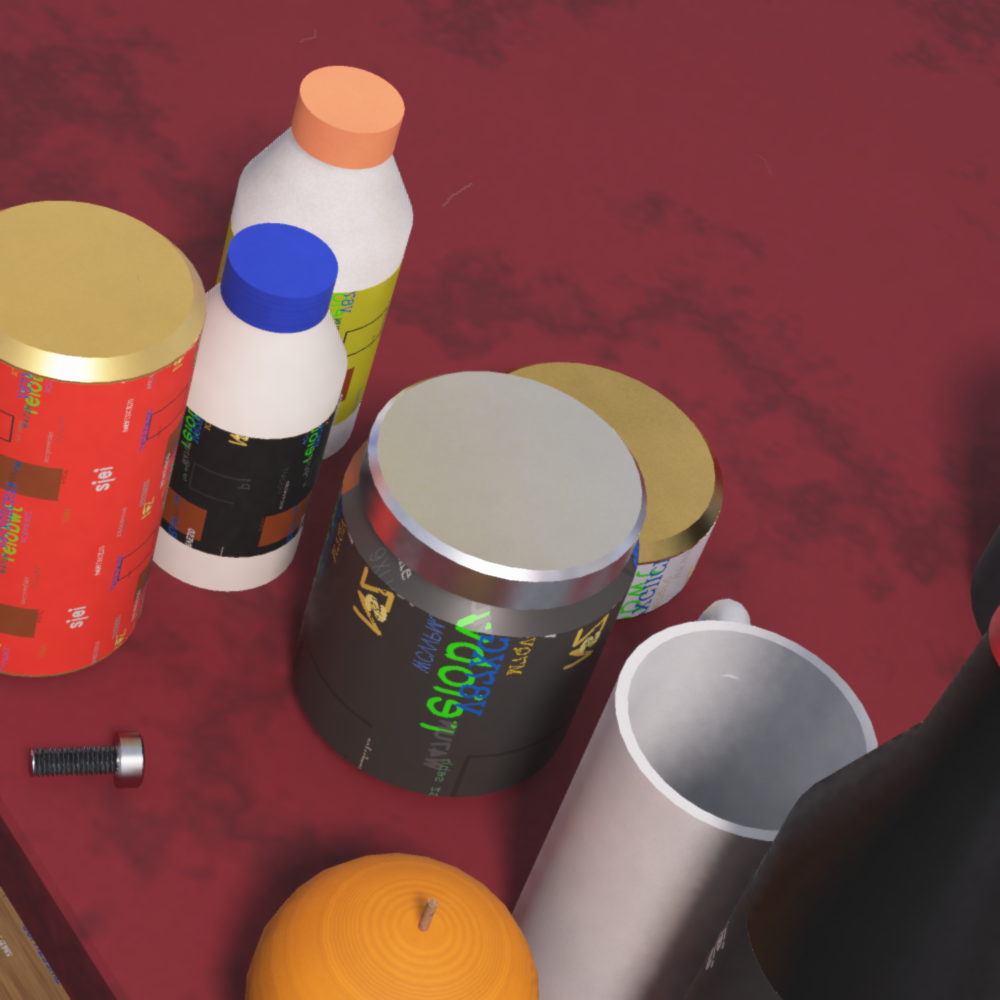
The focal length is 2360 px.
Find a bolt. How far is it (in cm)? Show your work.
Location: (95, 760)
Edges: (28, 760), (144, 760)
Apparent span = 144 − 28 = 116 px
Physical span ≈ 3.0 cm
Depth = focal length × physical span / apparent span = 2360 × 3.0 / 116 = 61.0 cm
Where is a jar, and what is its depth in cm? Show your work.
Location: (468, 583)
Edges: (402, 788), (537, 382)
Apparent span = √((537 − 402)² + (788 − 382)²) = 428 px
Physical span ≈ 11.7 cm
Depth = focal length × physical span / apparent span = 2360 × 11.7 / 428 = 64.5 cm
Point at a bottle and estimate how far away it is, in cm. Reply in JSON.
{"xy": [255, 413], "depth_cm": 64.0}
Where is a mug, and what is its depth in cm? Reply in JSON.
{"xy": [650, 849], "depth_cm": 55.6}
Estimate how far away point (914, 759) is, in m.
0.470
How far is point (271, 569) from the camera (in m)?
0.694
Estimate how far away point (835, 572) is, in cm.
76.2
